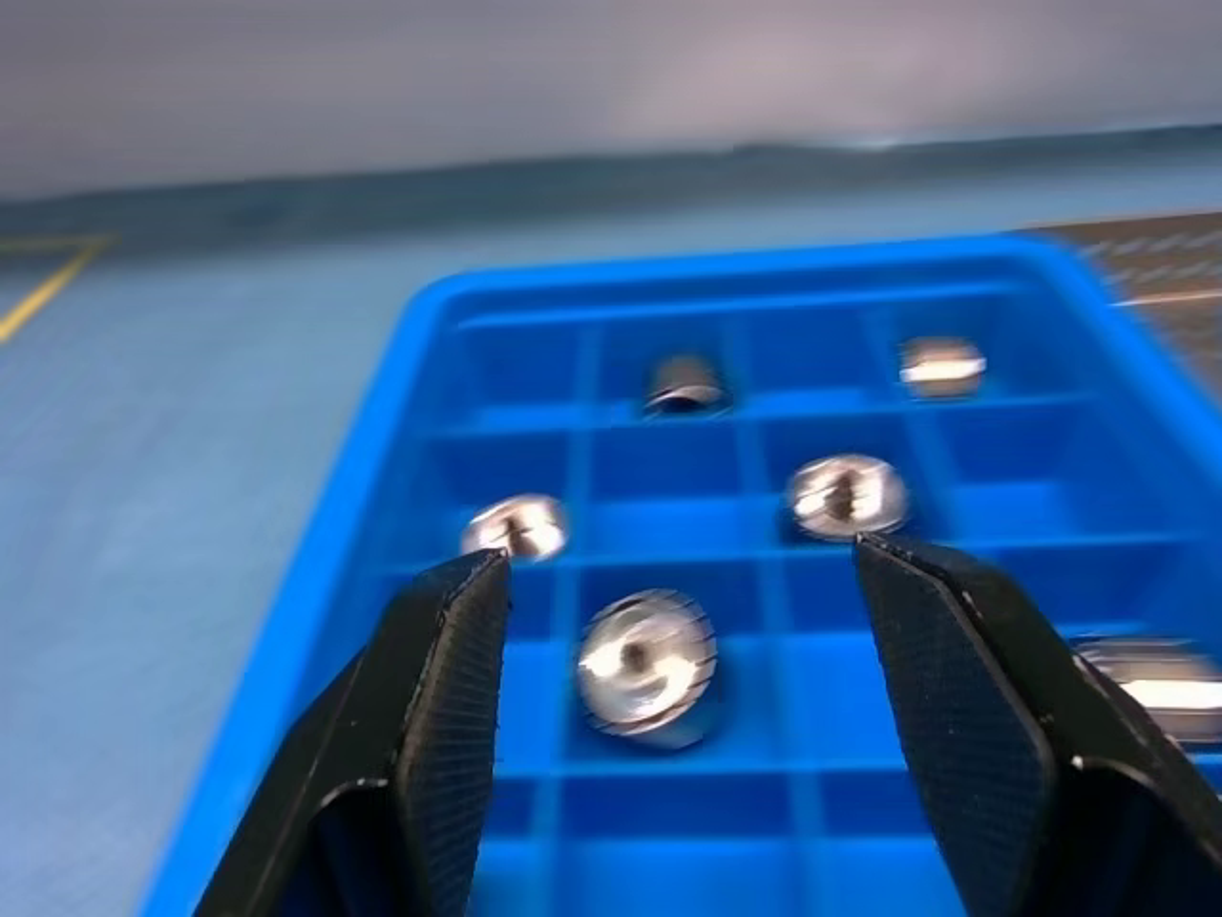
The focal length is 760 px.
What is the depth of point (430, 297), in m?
0.282
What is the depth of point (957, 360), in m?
0.254
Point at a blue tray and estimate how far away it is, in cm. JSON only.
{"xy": [1075, 476], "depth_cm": 23.4}
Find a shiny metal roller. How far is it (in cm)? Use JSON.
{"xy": [646, 663], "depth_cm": 19.0}
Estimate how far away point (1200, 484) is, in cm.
18.2
